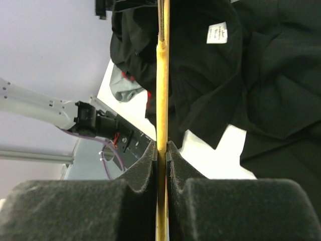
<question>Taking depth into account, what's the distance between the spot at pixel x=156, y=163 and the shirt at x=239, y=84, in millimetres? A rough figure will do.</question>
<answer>Around 252 millimetres</answer>
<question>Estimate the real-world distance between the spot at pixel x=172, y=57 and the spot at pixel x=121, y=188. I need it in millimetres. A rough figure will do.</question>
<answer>Around 351 millimetres</answer>
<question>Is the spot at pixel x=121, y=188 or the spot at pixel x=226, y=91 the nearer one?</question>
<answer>The spot at pixel x=121, y=188</answer>
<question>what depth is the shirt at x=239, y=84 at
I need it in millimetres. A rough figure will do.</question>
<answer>Around 305 millimetres</answer>
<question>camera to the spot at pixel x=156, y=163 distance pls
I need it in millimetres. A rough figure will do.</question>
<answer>Around 99 millimetres</answer>
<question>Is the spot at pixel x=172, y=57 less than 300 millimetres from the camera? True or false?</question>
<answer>False</answer>
